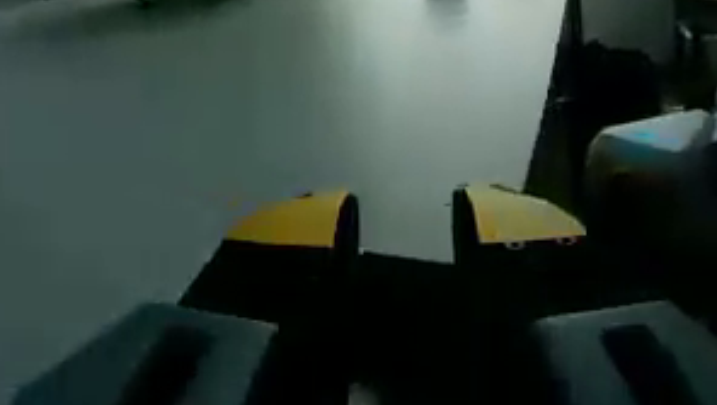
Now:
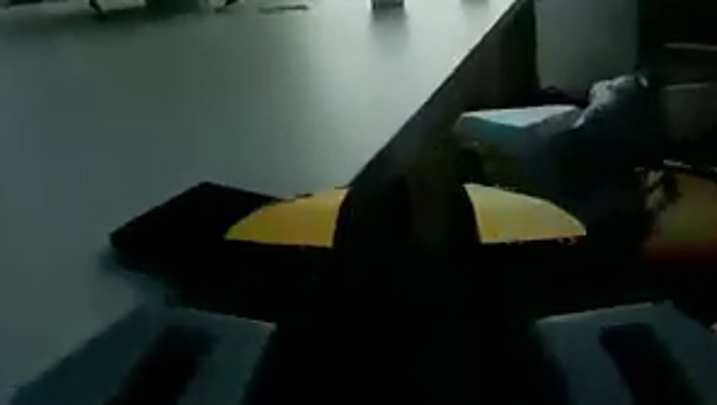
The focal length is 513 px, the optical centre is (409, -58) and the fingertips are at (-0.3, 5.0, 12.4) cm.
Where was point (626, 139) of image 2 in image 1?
out of view
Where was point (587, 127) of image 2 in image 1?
out of view
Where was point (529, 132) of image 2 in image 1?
[682, 154]
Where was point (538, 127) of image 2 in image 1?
[690, 148]
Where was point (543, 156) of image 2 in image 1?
[695, 171]
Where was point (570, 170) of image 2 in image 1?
out of view
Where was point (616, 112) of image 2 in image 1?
out of view
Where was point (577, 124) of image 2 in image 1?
out of view
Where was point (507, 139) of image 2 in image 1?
[663, 161]
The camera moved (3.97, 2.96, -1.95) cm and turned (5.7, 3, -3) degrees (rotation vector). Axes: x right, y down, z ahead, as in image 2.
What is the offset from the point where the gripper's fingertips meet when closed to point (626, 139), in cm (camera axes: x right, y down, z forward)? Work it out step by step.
Match in image 1: out of view, so can't triangulate
Depth by eye ≈ 16.2 cm
Right of the camera ≈ 7.8 cm
Down from the camera ≈ 7.0 cm
Offset = (right, down, depth) - fingertips = (7.8, 7.0, 16.2) - (-0.3, 5.0, 12.4) = (8.1, 2.0, 3.8) cm
Is that point where the fingertips would close? no
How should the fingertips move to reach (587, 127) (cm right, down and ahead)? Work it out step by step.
Match in image 1: out of view, so can't triangulate
Depth by eye ≈ 16.6 cm
Right of the camera ≈ 6.3 cm
Down from the camera ≈ 6.6 cm
Offset = (right, down, depth) - fingertips = (6.3, 6.6, 16.6) - (-0.3, 5.0, 12.4) = (6.6, 1.6, 4.2) cm
Is that point where the fingertips would close? no
